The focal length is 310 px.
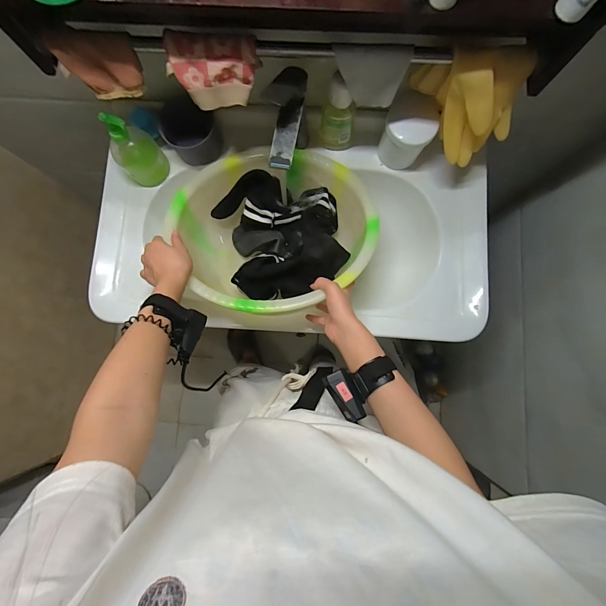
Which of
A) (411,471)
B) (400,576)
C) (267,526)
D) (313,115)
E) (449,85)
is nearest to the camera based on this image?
(400,576)

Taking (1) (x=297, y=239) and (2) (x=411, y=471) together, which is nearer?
(2) (x=411, y=471)

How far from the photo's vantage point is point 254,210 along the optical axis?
2.135 feet

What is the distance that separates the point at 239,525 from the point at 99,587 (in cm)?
8.4

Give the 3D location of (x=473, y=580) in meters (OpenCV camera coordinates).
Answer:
(0.106, 0.173, 0.196)

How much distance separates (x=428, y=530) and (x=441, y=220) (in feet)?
1.91

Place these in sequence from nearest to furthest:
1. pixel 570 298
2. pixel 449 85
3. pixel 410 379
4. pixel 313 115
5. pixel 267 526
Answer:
pixel 267 526 → pixel 449 85 → pixel 313 115 → pixel 570 298 → pixel 410 379

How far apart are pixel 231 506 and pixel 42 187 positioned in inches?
45.79

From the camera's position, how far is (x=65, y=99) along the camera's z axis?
886 mm

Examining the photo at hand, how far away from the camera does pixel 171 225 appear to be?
0.59 metres

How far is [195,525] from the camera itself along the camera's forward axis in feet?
0.73

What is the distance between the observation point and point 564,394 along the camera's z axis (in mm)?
756

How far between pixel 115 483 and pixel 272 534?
12.2cm

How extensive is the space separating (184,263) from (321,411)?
0.32m

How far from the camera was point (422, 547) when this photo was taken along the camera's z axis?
0.21 metres

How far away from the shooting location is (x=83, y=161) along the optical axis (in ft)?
3.38

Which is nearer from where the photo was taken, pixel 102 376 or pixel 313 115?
pixel 102 376

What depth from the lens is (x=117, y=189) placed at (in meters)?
0.66

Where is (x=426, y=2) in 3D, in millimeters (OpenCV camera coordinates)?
(142, -346, 361)

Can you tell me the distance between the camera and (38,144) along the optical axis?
925 millimetres

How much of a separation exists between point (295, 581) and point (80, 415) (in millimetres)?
224

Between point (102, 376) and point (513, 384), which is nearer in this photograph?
point (102, 376)

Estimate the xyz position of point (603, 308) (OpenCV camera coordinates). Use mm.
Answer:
(644, 12, 672)
